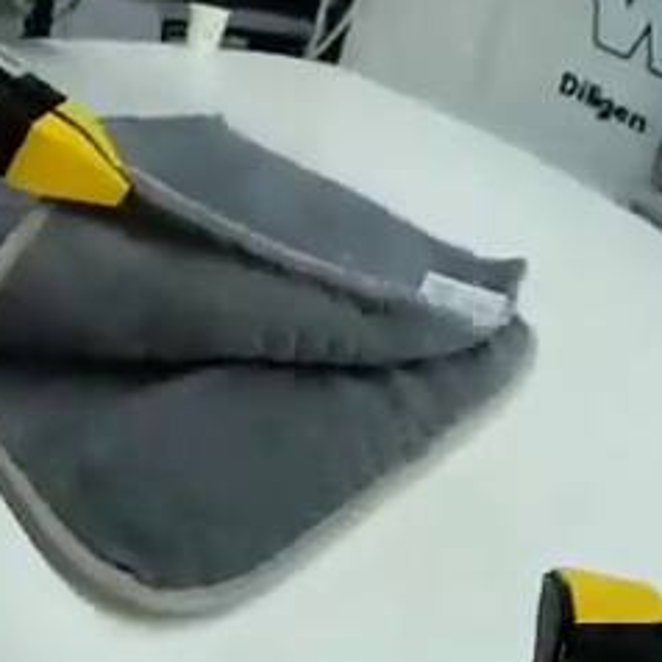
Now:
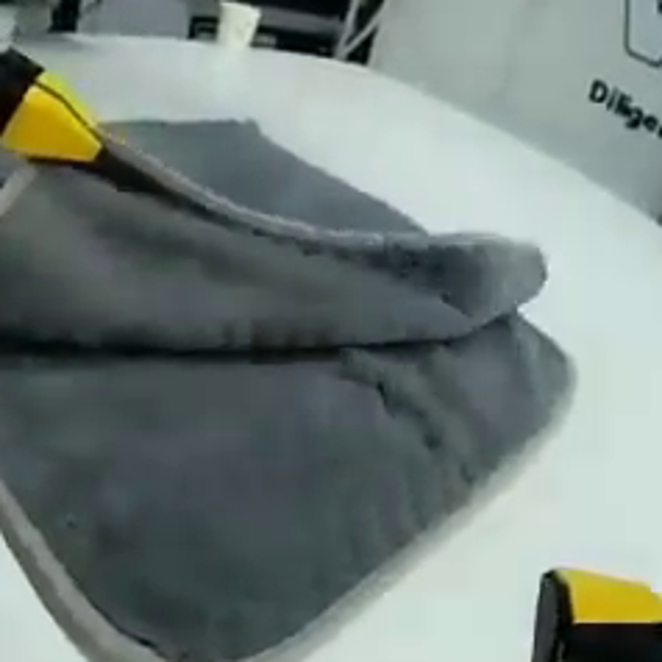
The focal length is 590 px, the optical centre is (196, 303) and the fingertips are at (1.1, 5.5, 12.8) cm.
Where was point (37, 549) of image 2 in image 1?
[54, 537]
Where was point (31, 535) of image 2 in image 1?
[48, 524]
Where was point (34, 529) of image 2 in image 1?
[51, 518]
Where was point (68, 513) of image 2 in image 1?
[88, 512]
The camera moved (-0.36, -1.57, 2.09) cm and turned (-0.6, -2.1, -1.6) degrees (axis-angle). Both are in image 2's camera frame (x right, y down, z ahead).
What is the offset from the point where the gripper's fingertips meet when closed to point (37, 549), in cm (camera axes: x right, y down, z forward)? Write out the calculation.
Same point in image 1: (54, 537)
Lens distortion: too large to triangulate
Estimated depth ≈ 15.7 cm
Right of the camera ≈ -4.6 cm
Down from the camera ≈ 7.2 cm
From the fingertips = (right, down, depth) - fingertips = (-4.6, 7.2, 15.7) - (1.1, 5.5, 12.8) = (-5.7, 1.7, 2.9) cm
Between the fingers? no
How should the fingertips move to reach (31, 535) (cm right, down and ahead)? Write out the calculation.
Same point in image 1: (48, 524)
Lens distortion: too large to triangulate
Estimated depth ≈ 15.9 cm
Right of the camera ≈ -4.8 cm
Down from the camera ≈ 6.8 cm
From the fingertips = (right, down, depth) - fingertips = (-4.8, 6.8, 15.9) - (1.1, 5.5, 12.8) = (-5.9, 1.3, 3.1) cm
Between the fingers? no
